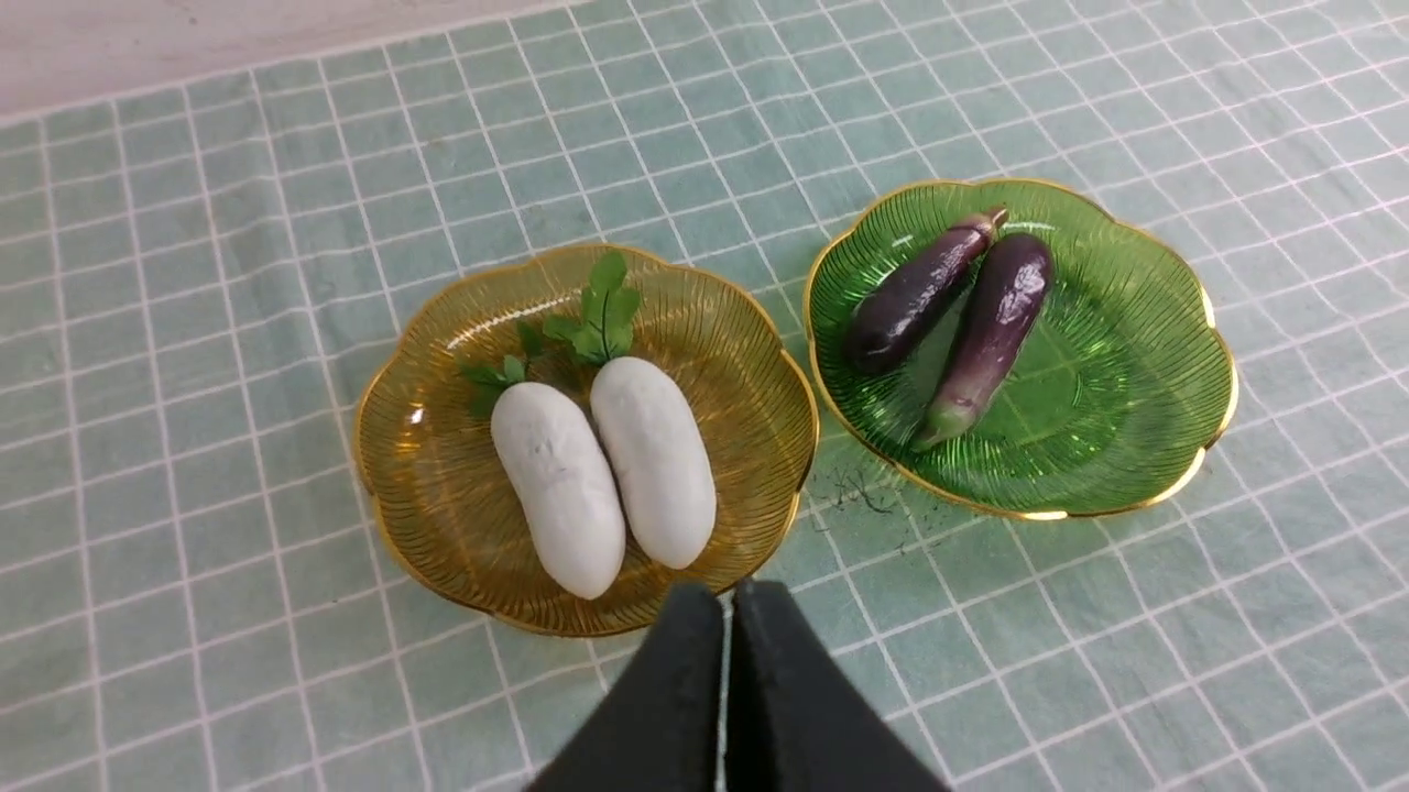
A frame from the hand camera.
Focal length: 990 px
Teleop here, how wide is the tan-stemmed eggplant at (897, 315) so I can set the jaws? -> roughly 3.8 centimeters
